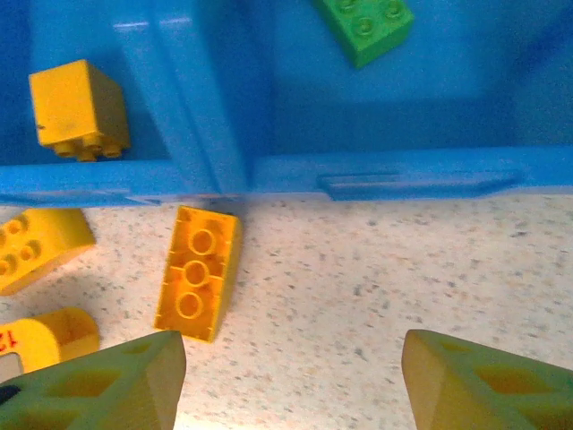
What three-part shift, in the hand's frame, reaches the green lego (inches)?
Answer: 1.4 inches to the right, 3.2 inches up, 5.0 inches forward
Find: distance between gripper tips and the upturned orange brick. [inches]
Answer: 3.9 inches
